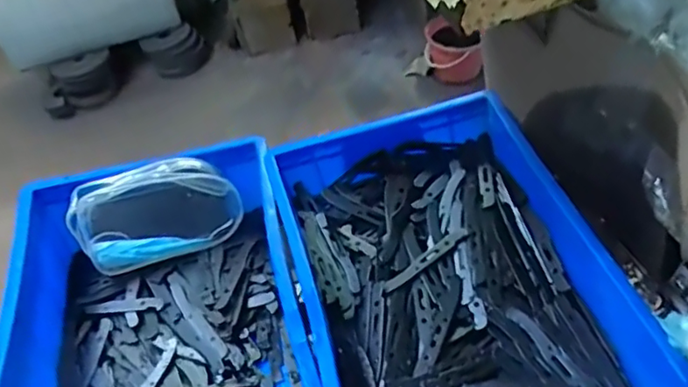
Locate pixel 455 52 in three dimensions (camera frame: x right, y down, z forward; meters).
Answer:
(0.392, -0.497, 1.996)

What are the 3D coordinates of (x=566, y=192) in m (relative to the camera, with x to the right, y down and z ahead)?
(0.253, -0.001, 0.643)

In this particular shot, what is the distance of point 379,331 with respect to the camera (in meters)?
0.60

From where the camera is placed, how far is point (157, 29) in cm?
223.5

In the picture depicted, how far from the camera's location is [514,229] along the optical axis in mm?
656

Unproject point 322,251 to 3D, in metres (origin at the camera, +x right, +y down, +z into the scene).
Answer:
(-0.025, 0.069, 0.672)

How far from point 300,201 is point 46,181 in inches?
12.45

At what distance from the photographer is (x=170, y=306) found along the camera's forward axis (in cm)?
69.0

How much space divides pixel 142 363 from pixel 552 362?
44.1cm

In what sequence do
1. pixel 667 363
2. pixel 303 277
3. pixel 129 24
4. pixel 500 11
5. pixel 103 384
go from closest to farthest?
pixel 500 11 < pixel 667 363 < pixel 303 277 < pixel 103 384 < pixel 129 24

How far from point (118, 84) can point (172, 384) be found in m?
2.06

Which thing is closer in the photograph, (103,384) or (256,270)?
(103,384)

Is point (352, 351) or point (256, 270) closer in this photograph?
point (352, 351)

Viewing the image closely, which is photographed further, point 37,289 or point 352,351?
point 37,289

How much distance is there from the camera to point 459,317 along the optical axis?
60.6 centimetres

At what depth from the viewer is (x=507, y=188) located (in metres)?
0.69

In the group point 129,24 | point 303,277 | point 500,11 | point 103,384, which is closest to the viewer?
point 500,11

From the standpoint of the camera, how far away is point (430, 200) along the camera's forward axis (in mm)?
693

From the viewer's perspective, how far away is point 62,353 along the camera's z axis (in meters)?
0.66

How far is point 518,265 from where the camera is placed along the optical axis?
63.0cm

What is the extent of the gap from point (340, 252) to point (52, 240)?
362 mm

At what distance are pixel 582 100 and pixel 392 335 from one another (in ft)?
1.00

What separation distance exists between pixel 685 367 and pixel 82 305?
0.64m
